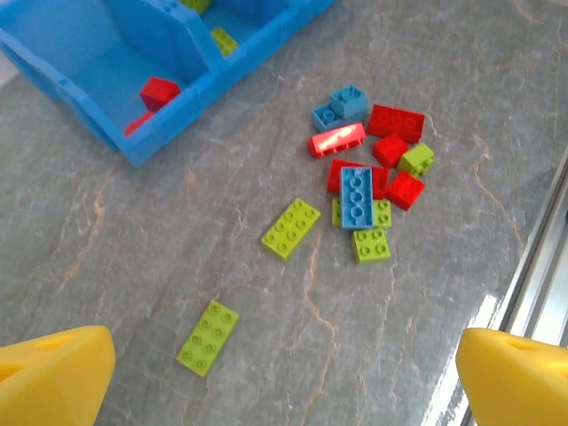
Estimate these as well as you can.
Query: How much distance separates the camera from the loose legos at (373, 169), in millimeters? A rough figure will do.
Result: 391 mm.
Query: Find the true width of the flat yellow-green brick at (209, 335). (Unit: millimeters) A rough figure will do.
Result: 33 mm.
